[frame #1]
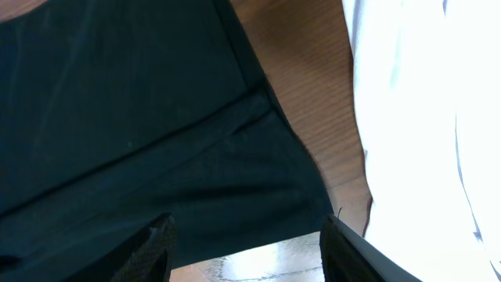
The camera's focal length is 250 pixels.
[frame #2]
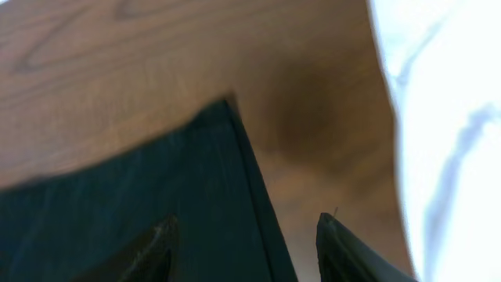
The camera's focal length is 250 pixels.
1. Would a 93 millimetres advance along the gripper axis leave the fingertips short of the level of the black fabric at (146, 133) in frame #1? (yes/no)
yes
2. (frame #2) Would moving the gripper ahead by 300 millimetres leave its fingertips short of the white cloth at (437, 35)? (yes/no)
no
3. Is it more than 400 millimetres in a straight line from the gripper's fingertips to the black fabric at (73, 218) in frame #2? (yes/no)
no
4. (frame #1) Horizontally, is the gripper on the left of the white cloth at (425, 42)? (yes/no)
yes
